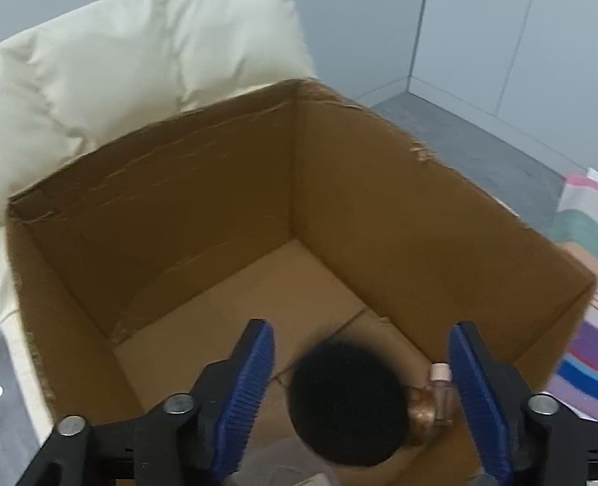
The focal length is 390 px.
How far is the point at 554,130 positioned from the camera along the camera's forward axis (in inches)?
45.13

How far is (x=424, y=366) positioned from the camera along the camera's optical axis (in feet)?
1.206

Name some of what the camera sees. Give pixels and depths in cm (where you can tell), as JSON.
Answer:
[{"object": "cream padded armchair", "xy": [111, 58], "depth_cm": 35.7}, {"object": "small bottle", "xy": [435, 398]}, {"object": "open cardboard box", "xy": [161, 209], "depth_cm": 32.8}, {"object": "black round sponge", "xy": [347, 407]}]

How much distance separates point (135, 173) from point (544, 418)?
11.94 inches

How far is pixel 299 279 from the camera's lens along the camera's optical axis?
438mm

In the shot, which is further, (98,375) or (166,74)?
(166,74)

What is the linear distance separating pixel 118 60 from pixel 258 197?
0.227 metres

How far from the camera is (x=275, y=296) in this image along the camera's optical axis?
1.392 ft

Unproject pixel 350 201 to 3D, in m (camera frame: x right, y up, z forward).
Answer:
(0.047, 0.038, 0.351)

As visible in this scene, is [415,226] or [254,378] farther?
[415,226]

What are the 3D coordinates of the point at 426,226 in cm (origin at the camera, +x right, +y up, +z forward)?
(9.8, 1.2, 28.7)

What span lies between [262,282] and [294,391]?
28.5 centimetres

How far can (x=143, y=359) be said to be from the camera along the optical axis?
1.213 ft

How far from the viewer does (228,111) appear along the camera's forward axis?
0.305 m

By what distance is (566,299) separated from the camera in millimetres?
204

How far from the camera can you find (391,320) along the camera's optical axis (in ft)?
1.301

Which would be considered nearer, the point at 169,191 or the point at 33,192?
the point at 33,192

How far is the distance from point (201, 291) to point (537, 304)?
13.20 inches
